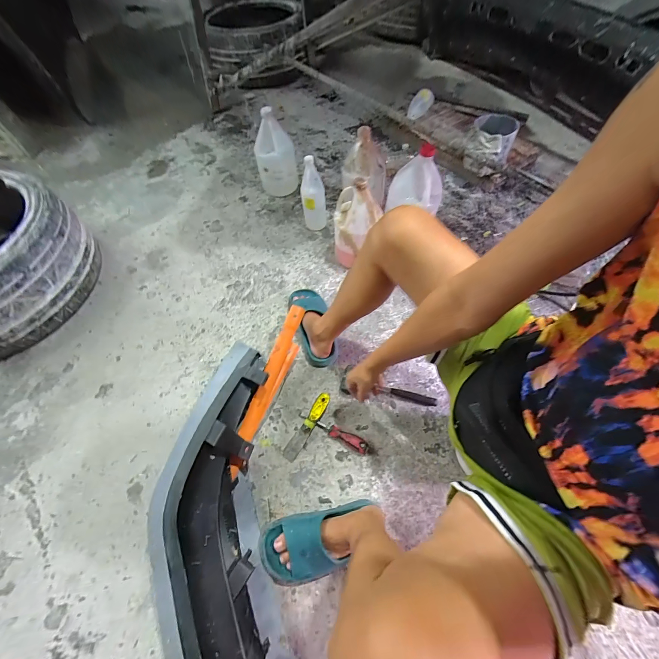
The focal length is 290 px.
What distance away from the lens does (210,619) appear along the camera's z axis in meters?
0.529

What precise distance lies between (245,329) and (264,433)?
331 mm

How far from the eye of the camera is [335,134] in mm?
1421

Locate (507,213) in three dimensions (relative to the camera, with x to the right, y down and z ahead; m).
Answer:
(0.688, -0.449, 1.107)

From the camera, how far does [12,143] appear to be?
138.6 centimetres

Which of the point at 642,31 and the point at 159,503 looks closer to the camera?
the point at 159,503

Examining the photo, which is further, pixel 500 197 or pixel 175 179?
pixel 175 179

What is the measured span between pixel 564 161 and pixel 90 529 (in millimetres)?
2059

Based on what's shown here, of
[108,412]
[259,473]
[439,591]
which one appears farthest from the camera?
[108,412]

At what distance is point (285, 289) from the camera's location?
0.985 metres

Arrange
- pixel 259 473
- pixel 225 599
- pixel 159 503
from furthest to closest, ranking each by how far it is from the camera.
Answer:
pixel 259 473 → pixel 159 503 → pixel 225 599

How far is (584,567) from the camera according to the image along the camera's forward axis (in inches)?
11.71

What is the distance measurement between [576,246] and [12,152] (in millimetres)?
2259

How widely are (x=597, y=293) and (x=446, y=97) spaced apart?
1.656m

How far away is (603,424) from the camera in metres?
0.290

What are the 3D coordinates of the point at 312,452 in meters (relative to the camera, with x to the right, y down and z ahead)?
(-0.044, 0.315, 0.731)

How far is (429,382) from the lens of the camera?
0.804 meters

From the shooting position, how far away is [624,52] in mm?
1088

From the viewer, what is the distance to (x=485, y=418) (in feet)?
1.277

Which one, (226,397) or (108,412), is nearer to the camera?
(226,397)

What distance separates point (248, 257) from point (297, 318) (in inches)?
17.01

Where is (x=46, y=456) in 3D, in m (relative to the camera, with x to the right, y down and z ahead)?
(-0.738, 0.330, 0.746)

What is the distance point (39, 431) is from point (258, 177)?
45.61 inches
